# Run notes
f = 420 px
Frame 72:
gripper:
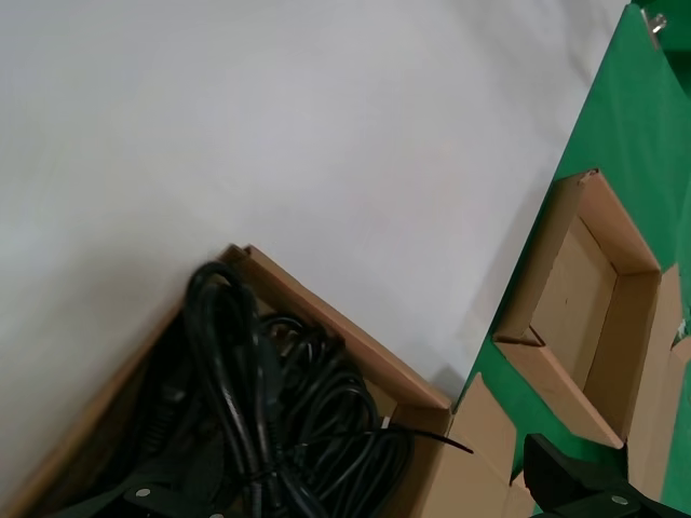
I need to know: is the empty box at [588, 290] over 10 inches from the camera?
yes
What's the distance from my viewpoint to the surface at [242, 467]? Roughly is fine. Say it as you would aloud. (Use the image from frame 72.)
eight inches
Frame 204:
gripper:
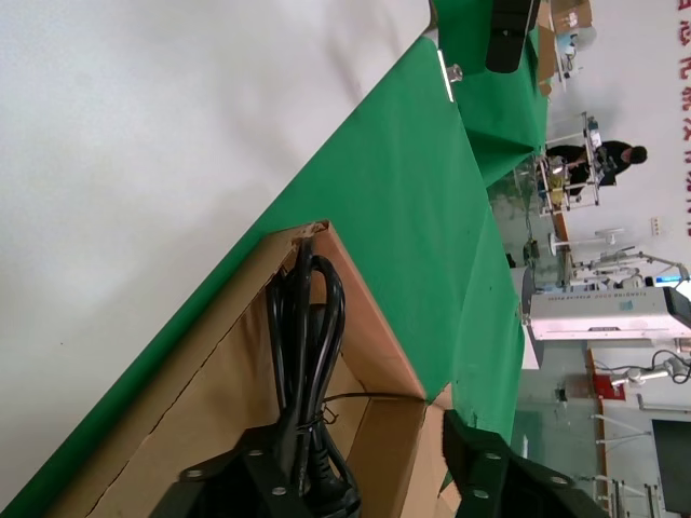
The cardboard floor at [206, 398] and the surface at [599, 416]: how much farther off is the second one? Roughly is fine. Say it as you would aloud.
two hundred twenty-four inches
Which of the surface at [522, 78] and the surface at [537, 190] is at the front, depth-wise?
the surface at [522, 78]
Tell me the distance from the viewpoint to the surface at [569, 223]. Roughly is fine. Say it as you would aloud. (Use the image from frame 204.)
two hundred four inches
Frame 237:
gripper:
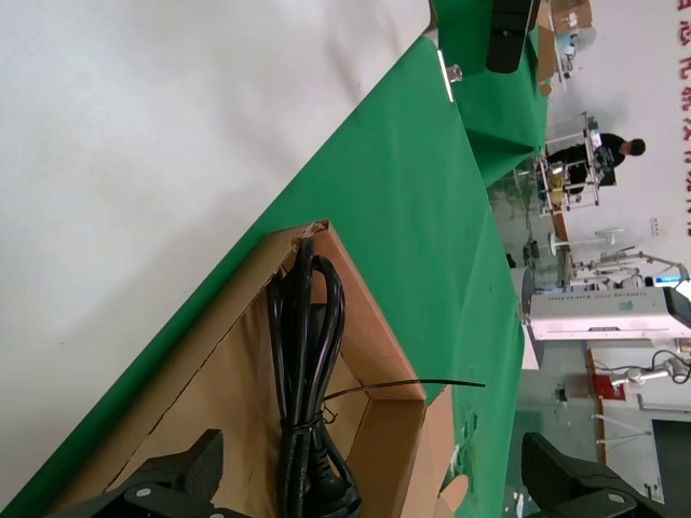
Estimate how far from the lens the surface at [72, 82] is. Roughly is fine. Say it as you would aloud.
seven inches
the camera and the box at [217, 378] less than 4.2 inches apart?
no
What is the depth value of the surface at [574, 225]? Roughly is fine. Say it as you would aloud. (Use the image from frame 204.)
two hundred four inches
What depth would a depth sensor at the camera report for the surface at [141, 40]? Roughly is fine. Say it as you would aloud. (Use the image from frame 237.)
eight inches
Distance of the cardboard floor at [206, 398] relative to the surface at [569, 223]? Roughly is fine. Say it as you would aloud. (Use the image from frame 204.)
two hundred twenty-six inches
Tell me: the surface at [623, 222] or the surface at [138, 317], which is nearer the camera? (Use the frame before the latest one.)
the surface at [138, 317]
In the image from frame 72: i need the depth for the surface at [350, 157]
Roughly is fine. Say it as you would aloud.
thirteen inches
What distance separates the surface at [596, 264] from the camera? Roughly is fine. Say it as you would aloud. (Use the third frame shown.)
two hundred eleven inches
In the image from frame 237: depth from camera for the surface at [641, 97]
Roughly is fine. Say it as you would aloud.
one hundred sixty-three inches
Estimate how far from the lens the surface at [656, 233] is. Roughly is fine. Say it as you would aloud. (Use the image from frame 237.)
one hundred ninety-two inches
